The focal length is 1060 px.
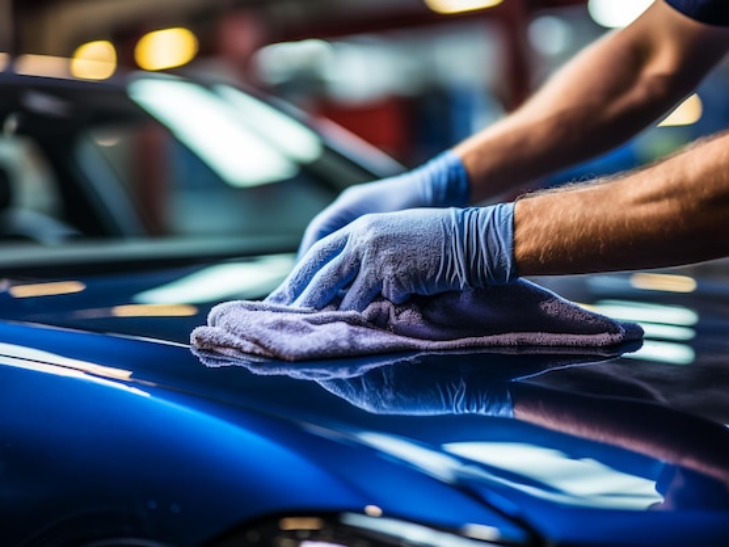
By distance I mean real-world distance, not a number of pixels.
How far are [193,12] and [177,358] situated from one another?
29.2 feet

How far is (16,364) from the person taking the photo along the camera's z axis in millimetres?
1097

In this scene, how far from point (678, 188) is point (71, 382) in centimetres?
65

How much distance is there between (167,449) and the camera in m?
0.91

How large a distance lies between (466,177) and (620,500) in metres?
1.12

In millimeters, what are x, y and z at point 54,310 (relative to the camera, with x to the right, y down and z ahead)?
(-390, 46, 1331)

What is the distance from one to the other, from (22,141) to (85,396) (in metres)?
1.45

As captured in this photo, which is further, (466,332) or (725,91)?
(725,91)

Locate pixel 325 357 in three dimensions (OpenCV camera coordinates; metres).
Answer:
(-0.04, 0.09, 1.08)

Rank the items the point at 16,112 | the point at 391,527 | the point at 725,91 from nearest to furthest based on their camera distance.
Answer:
the point at 391,527 → the point at 16,112 → the point at 725,91

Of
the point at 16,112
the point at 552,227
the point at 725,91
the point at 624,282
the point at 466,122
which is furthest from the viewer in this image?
the point at 466,122

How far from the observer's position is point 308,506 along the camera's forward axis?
0.82m

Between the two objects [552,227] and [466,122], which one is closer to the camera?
[552,227]

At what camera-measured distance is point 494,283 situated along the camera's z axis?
118 centimetres

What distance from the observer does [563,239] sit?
114 centimetres

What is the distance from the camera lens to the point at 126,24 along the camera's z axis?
32.4ft

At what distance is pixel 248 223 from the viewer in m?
2.07

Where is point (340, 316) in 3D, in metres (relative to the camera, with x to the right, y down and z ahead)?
(-0.03, 0.05, 1.13)

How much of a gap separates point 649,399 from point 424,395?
0.21m

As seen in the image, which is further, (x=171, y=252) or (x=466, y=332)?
(x=171, y=252)

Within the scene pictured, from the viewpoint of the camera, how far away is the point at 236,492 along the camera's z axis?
2.79 feet

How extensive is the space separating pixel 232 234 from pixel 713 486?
1.35 meters

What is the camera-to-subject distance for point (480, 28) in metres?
7.48
